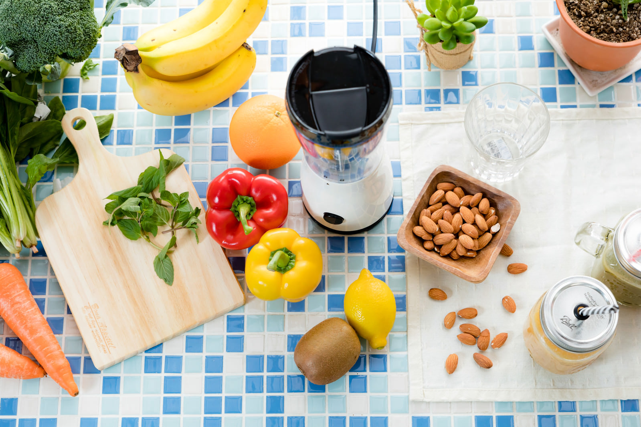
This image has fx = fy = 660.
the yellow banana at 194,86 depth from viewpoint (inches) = 29.6
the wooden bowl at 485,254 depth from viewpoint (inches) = 29.1
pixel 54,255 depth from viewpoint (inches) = 30.9
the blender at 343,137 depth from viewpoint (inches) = 23.0
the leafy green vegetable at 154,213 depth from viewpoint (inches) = 30.4
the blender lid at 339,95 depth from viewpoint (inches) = 23.5
